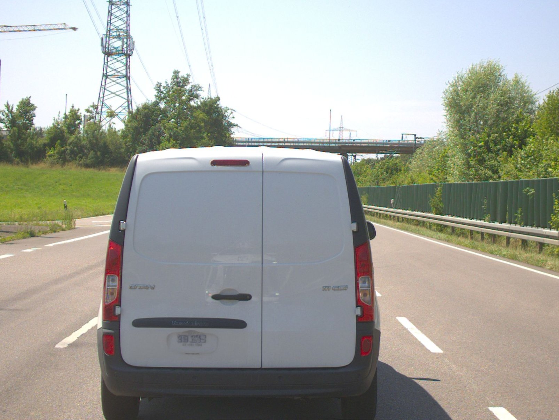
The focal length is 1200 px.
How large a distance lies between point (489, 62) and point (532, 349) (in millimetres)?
43483

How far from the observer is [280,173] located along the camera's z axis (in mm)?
7108

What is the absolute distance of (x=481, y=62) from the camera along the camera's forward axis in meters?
54.8

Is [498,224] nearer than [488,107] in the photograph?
Yes

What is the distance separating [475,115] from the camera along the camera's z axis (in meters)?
53.0

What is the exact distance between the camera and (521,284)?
66.3 feet

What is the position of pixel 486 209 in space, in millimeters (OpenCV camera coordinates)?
(6656, -12, 38432)

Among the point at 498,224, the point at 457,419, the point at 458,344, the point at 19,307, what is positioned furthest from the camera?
the point at 498,224

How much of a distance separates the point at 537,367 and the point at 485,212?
2876 cm

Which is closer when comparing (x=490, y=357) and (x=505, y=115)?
(x=490, y=357)

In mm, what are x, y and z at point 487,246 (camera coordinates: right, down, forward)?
(5783, 1016, 33140)

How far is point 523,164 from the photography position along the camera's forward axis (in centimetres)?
4453

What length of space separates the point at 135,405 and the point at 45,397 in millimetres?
1760

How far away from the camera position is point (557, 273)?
22.9 metres

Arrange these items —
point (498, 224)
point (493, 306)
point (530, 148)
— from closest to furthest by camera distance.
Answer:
point (493, 306), point (498, 224), point (530, 148)

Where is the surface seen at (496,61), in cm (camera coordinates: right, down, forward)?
(973, -658, 5347)

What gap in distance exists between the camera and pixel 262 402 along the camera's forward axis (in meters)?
7.03

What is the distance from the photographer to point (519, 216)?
3295cm

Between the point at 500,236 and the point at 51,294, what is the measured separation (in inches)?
849

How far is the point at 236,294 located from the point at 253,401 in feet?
2.09

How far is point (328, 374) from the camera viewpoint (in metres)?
7.11

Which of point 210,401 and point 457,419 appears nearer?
point 210,401

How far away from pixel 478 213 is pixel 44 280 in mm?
22984
